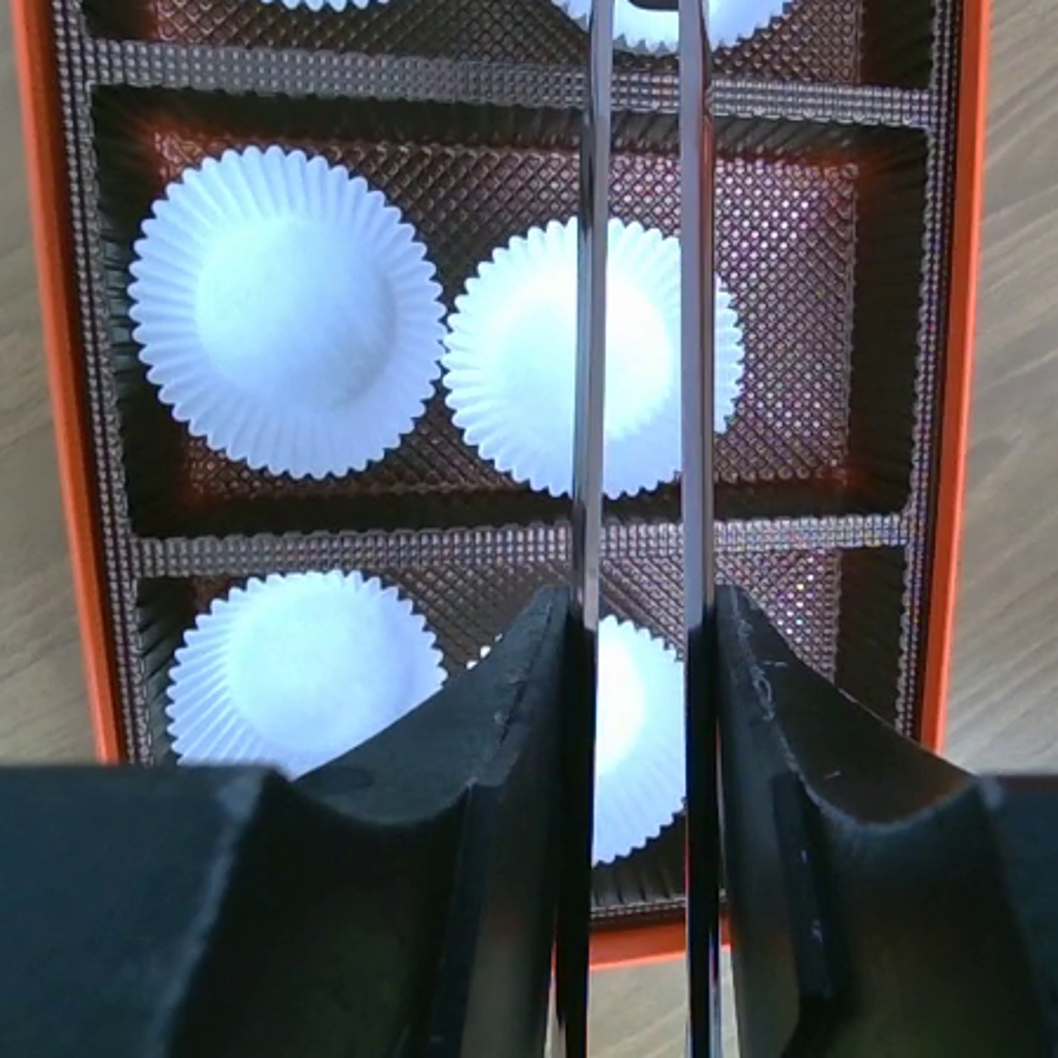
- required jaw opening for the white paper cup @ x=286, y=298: 2.6in.
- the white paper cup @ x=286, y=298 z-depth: 8.2in.
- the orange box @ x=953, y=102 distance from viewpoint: 8.5in.
